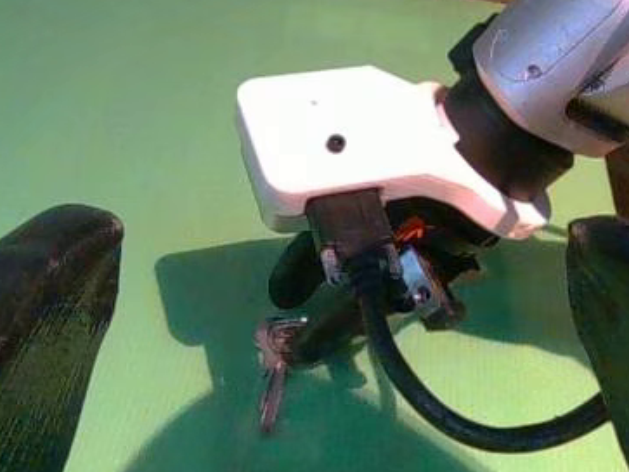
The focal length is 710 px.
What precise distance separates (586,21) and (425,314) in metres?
0.10

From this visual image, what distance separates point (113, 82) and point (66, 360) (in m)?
0.33

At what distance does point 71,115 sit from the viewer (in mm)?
363

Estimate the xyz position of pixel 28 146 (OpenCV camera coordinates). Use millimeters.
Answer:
(-143, -44, 344)

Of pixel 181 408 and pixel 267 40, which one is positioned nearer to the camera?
pixel 181 408

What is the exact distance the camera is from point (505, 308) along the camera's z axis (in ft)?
1.08

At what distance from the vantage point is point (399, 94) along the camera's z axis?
8.82 inches

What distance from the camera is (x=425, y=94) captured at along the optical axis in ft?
0.75

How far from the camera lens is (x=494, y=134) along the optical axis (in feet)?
0.72

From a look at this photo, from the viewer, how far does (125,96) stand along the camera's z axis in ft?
1.25

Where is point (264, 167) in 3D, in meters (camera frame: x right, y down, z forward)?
(-0.014, -0.020, 0.201)

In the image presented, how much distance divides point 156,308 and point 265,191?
116mm

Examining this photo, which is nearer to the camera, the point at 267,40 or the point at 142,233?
the point at 142,233

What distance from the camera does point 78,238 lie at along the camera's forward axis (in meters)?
0.08

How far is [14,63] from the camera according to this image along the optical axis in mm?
383

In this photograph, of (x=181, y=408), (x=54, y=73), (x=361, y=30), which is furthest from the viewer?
(x=361, y=30)

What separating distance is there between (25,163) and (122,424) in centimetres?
14.5

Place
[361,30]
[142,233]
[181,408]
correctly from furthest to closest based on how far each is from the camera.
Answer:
1. [361,30]
2. [142,233]
3. [181,408]

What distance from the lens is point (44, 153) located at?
0.34 metres

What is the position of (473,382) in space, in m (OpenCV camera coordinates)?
(0.066, 0.060, 0.299)

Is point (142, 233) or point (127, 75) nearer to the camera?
point (142, 233)

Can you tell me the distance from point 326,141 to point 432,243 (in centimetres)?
6.0

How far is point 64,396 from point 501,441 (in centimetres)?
13.2
